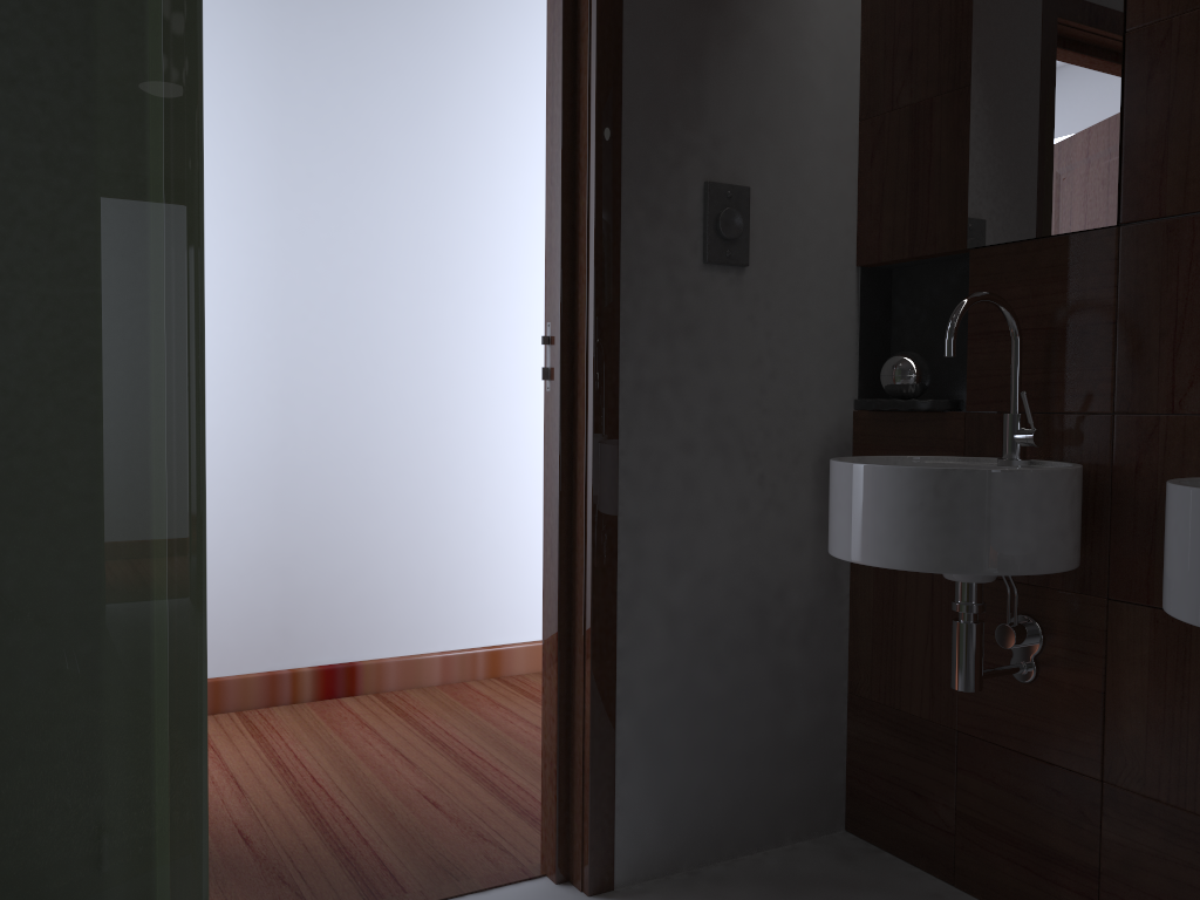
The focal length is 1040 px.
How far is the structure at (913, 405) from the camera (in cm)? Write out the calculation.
Edges: (854, 404), (960, 405)
Physical span ≈ 22.2 cm
Span in the image = sqrt((960 - 854)^2 + (405 - 404)^2) = 106 px
Depth = focal length * physical span / span in the image = 1040 * 22.2 / 106 = 217.8 cm
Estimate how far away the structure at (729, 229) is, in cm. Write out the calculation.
Edges: (726, 183), (725, 265)
Physical span ≈ 16.7 cm
Span in the image = sqrt((726 - 725)^2 + (265 - 183)^2) = 82 px
Depth = focal length * physical span / span in the image = 1040 * 16.7 / 82 = 211.8 cm
